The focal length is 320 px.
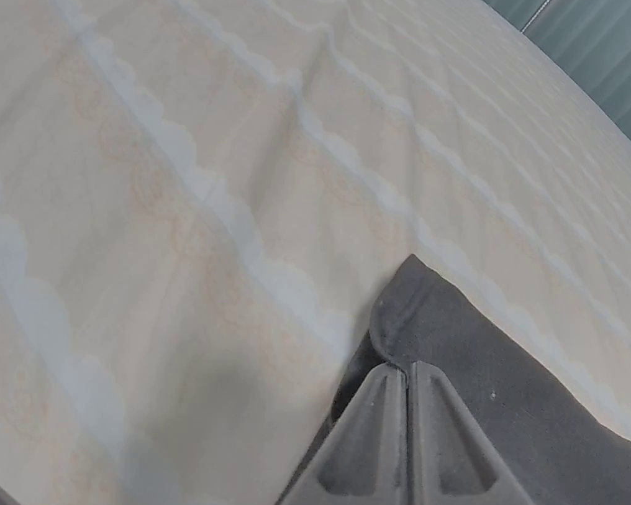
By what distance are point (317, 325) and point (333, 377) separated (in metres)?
0.020

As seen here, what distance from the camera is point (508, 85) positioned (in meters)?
0.357

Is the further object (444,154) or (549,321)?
(444,154)

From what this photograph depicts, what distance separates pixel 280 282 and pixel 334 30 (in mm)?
226

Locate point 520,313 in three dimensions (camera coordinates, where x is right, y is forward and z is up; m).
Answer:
(0.112, 0.157, -0.038)

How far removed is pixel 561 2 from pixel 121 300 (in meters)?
1.574

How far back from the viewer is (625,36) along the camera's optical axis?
2.271 ft

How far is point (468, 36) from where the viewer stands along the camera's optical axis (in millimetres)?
420

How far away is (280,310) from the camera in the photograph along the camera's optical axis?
0.401 ft

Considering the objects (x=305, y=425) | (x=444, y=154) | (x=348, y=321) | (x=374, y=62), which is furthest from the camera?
(x=374, y=62)

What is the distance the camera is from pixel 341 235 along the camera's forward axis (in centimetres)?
14.7

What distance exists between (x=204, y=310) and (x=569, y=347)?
0.199m

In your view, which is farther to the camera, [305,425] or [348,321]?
[348,321]

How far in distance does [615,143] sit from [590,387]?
0.778 meters

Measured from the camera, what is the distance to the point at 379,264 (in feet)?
0.476

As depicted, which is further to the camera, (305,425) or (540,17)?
(540,17)

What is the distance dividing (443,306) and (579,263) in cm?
17.1

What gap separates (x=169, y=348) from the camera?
102 millimetres

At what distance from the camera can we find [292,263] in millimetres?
133

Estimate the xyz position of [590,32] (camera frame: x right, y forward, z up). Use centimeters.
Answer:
(105.7, 78.0, 87.8)

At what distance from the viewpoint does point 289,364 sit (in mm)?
114

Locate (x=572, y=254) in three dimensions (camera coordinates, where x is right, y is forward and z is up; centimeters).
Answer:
(20.3, 20.5, -0.8)

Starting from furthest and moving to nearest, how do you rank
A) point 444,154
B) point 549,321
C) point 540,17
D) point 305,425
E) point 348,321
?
1. point 540,17
2. point 444,154
3. point 549,321
4. point 348,321
5. point 305,425
